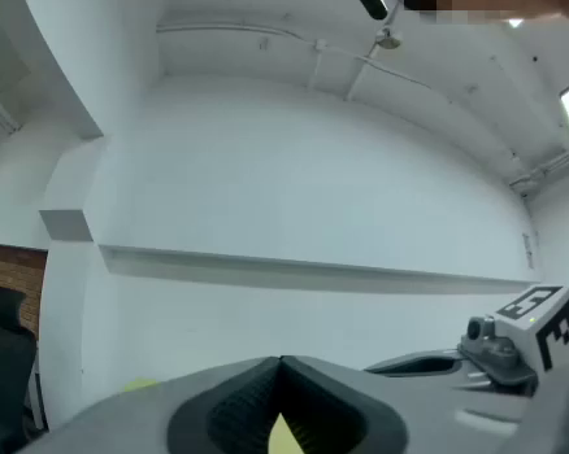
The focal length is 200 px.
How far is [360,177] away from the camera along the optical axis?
1.373 metres

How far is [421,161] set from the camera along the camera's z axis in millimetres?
1643

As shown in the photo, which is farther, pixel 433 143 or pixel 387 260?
pixel 433 143

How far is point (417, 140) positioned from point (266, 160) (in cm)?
160.9

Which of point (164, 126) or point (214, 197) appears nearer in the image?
point (214, 197)

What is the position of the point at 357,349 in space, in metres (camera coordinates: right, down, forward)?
(0.483, 0.774, 1.057)

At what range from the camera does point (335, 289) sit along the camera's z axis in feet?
3.886

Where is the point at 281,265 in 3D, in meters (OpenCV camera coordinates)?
(-0.020, 0.234, 1.181)

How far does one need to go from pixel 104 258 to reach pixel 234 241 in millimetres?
832

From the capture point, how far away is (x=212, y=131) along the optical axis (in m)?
1.292

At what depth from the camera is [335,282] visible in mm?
1203

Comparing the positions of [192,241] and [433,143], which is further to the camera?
[433,143]

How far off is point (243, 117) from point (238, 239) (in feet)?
3.133

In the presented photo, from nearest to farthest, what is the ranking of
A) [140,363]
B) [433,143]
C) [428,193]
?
[140,363] → [428,193] → [433,143]

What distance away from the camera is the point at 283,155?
1313 millimetres

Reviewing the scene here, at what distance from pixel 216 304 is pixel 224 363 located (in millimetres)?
352

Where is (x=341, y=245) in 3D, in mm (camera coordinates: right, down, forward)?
(334, 106, 1134)

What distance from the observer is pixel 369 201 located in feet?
4.287

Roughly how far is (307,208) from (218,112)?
0.999 meters

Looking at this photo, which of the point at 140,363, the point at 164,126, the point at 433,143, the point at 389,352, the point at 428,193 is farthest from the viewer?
the point at 433,143

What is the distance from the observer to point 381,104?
1.782 m

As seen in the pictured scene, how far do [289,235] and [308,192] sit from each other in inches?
12.58

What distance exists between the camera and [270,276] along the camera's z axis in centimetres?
114.3
